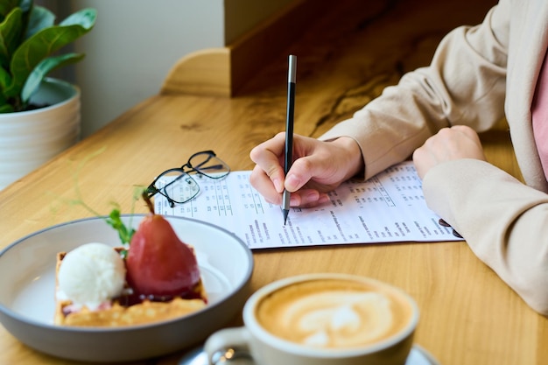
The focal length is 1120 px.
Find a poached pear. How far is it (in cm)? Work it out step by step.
Pixel: (160, 261)
Endpoints: (142, 221), (176, 295)
Size in pixels = sqrt((176 - 142)^2 + (295 - 221)^2) = 81 px
Physical size ≈ 6.1 cm
Distance = focal length * physical size / size in pixels = 1120 * 6.1 / 81 = 84.3 cm
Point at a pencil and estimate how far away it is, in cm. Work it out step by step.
Pixel: (289, 129)
Endpoints: (284, 224), (292, 56)
Size in pixels = sqrt((292 - 284)^2 + (224 - 56)^2) = 168 px
Physical size ≈ 15.7 cm
Distance = focal length * physical size / size in pixels = 1120 * 15.7 / 168 = 104.7 cm
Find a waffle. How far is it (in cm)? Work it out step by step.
Pixel: (125, 312)
Endpoints: (55, 312), (204, 305)
Size in pixels = sqrt((204 - 55)^2 + (312 - 305)^2) = 149 px
Physical size ≈ 10.7 cm
Distance = focal length * physical size / size in pixels = 1120 * 10.7 / 149 = 80.4 cm
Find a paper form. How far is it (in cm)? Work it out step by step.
Pixel: (319, 224)
Endpoints: (157, 208), (451, 229)
Size in pixels = sqrt((451 - 157)^2 + (229 - 208)^2) = 295 px
Physical size ≈ 28.2 cm
Distance = focal length * physical size / size in pixels = 1120 * 28.2 / 295 = 107.1 cm
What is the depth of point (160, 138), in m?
1.337
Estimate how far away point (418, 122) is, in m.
1.271
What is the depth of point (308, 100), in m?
1.530
